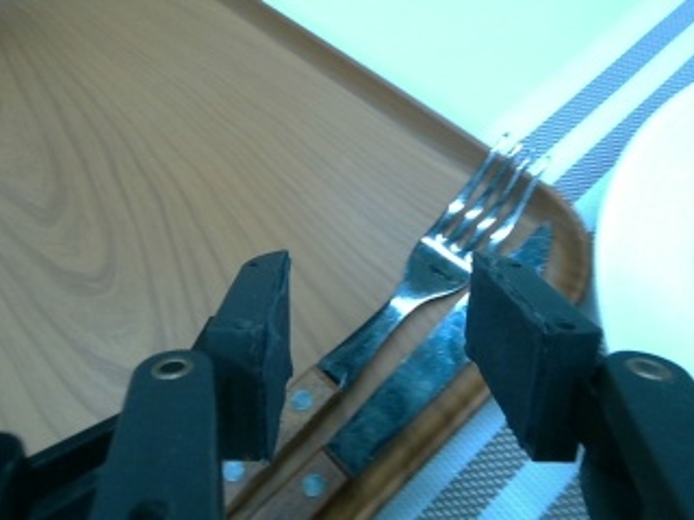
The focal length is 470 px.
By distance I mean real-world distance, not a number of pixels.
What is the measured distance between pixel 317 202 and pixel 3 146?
0.542ft

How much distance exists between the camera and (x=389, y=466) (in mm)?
136

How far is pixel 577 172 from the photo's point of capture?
18.5 cm

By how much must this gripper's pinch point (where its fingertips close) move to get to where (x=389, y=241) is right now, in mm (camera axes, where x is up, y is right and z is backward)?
(15, 9, -63)

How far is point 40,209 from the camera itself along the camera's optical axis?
204 millimetres

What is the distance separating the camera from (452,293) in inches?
6.36

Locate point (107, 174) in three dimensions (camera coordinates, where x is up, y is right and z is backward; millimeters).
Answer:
(39, -108, -209)

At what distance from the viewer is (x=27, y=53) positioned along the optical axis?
26.3cm

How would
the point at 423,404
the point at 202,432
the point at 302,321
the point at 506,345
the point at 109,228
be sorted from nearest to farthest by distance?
the point at 202,432, the point at 506,345, the point at 423,404, the point at 302,321, the point at 109,228

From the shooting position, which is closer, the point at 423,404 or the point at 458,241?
the point at 423,404

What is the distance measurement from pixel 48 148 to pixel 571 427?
0.245 m

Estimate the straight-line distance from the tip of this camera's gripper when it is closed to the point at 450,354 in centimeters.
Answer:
4.8

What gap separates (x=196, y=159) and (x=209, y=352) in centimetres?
15.3

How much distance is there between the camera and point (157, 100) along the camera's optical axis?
230 mm

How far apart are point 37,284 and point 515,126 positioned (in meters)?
0.207

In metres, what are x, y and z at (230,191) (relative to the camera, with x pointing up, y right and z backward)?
(0.028, -0.048, -0.196)

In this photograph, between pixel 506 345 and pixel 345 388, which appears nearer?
pixel 506 345

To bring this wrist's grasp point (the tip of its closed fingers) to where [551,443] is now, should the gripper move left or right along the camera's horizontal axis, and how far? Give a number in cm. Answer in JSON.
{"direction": "right", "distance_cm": 2.5}

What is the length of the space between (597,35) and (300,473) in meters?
0.231

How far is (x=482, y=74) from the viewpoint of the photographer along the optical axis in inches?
8.64

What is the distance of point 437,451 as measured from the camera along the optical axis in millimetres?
134

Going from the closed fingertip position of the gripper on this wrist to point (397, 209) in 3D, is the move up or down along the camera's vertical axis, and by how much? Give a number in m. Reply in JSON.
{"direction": "up", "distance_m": 0.028}

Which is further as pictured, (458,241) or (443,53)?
(443,53)

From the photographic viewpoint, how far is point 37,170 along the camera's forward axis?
0.707ft

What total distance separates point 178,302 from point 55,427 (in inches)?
2.25

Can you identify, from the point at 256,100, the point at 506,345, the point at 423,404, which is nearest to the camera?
the point at 506,345

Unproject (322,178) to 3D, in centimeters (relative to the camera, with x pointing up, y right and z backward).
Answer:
(3.3, -1.0, -19.4)
